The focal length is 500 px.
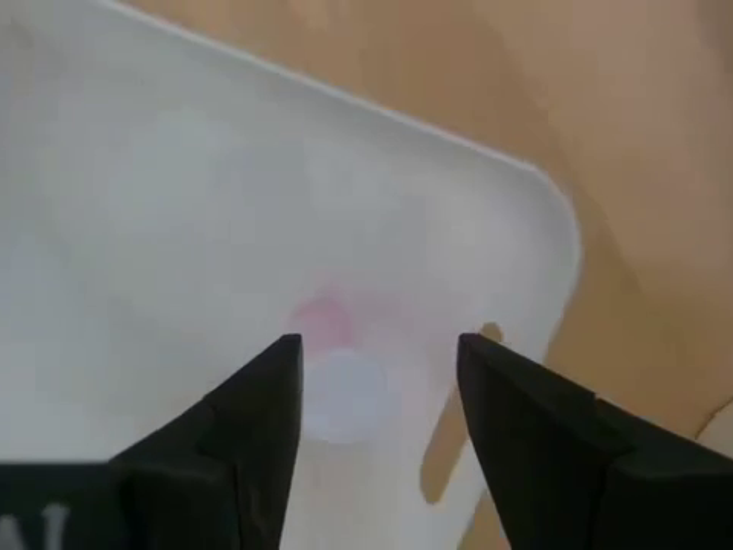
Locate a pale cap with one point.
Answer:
[341, 372]

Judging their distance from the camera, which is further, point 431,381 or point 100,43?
point 431,381

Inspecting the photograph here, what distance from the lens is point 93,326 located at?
17.7cm

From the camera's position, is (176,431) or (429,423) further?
(429,423)

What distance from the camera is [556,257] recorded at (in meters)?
0.21

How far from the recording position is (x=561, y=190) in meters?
0.21

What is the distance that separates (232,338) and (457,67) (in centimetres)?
13.3

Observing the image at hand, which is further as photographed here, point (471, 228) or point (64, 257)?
point (471, 228)

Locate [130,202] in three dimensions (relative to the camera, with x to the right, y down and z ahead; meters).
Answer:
(-0.085, -0.026, 0.172)

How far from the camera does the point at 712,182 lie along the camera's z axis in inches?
8.67

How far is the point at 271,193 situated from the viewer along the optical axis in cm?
18.1

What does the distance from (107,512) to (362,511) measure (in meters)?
0.20

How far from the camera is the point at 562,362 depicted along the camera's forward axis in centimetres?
22.1

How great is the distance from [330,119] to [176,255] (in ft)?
0.25

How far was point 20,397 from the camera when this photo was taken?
0.18 metres

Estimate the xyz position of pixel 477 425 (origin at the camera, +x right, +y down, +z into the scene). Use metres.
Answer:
(0.021, 0.028, 0.095)

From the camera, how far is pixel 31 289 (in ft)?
0.56

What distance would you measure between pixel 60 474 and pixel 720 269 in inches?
10.40
